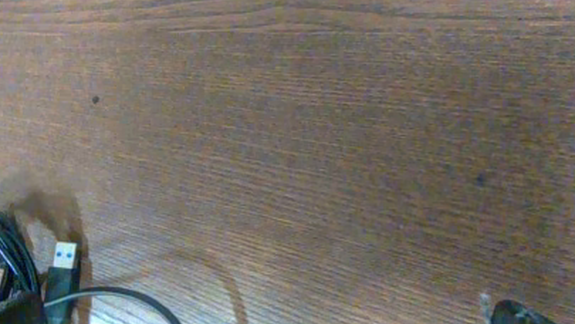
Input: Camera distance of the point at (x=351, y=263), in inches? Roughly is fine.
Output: Roughly 6 inches from the viewpoint.
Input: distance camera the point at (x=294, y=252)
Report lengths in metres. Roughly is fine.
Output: I'd say 0.17 metres.
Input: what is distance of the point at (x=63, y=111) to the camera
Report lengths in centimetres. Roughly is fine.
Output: That's 26 centimetres.
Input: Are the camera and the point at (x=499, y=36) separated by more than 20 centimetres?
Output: no
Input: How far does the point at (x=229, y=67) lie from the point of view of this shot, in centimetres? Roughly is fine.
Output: 19 centimetres, roughly.
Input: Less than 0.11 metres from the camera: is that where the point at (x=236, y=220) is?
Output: no
